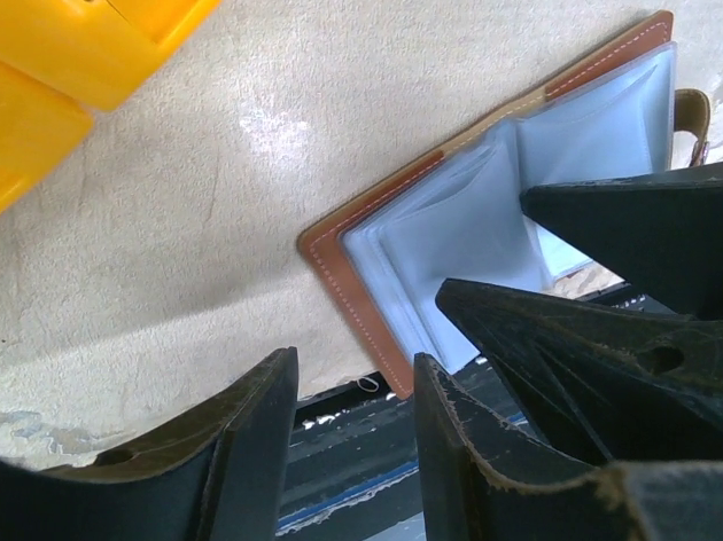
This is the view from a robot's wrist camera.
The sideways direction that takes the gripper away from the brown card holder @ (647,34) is left.
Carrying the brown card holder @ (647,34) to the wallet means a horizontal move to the left in the frame.
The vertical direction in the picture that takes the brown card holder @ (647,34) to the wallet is down.
